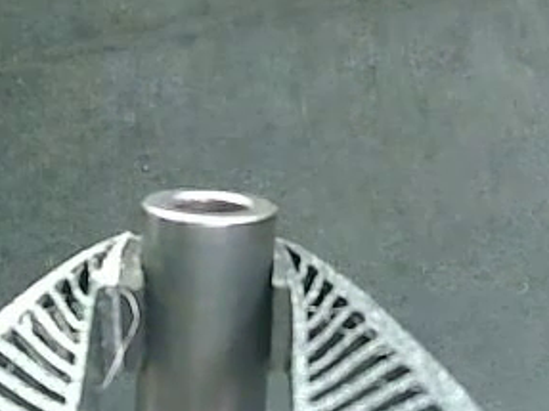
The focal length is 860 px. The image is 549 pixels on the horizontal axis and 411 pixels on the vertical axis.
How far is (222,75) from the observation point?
300mm

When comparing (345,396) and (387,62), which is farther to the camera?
(387,62)

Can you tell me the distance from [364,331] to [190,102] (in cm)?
19.5

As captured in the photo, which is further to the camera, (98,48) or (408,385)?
(98,48)

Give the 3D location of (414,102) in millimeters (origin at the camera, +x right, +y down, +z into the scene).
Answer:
(47, -35, 289)

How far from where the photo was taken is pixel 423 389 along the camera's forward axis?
0.103m

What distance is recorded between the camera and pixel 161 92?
30.0cm

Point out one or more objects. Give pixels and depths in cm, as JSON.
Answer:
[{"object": "sleeve", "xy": [203, 348], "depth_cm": 12.5}, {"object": "desk", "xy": [532, 23], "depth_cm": 29.7}]

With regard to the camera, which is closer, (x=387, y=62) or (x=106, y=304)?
(x=106, y=304)

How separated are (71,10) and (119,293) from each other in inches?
8.65

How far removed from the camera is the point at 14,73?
308 mm

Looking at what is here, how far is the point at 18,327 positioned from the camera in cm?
11.0

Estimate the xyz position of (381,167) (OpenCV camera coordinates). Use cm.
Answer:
(3.5, -1.3, 28.1)

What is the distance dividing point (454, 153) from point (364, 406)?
191mm

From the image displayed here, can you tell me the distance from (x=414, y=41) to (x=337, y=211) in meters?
0.070

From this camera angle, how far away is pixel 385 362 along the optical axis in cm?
10.7

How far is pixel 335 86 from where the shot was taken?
294 millimetres

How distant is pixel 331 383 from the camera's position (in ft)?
0.345
